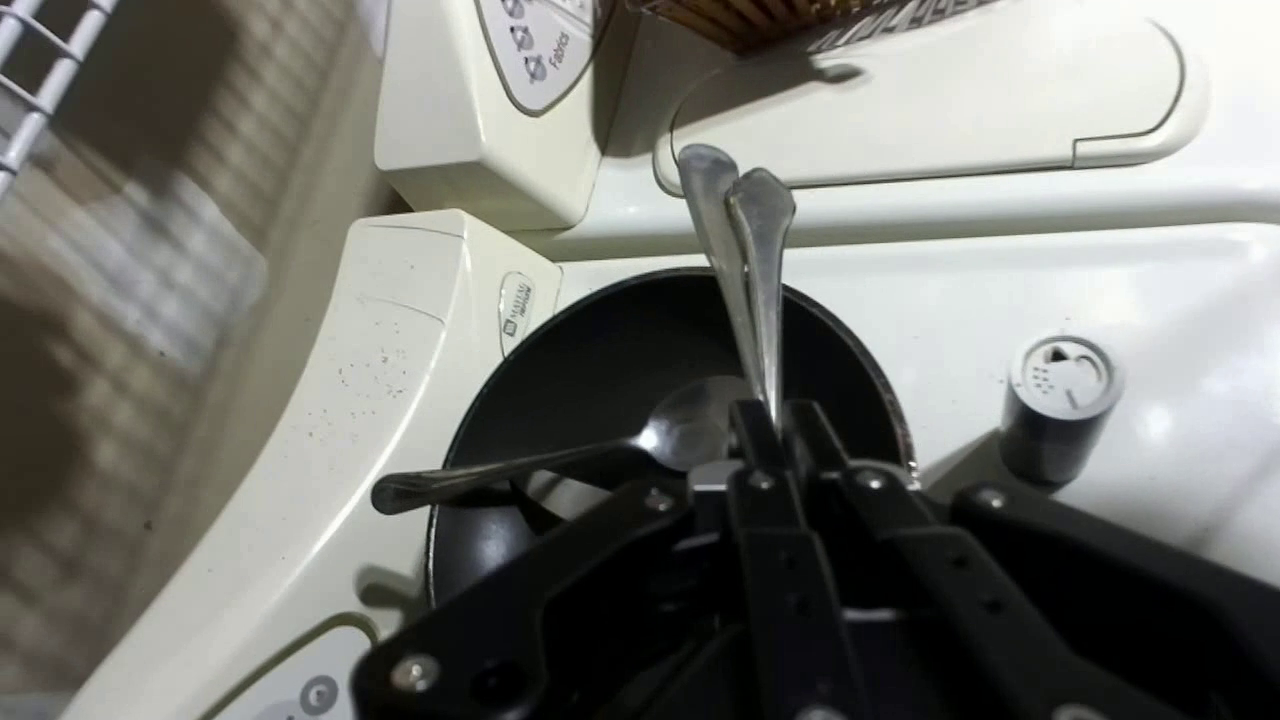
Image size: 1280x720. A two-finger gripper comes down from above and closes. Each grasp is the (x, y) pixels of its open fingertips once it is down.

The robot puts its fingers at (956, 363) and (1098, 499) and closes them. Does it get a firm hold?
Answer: Yes

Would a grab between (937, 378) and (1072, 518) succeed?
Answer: No

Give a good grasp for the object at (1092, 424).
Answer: [[980, 385], [1139, 426]]

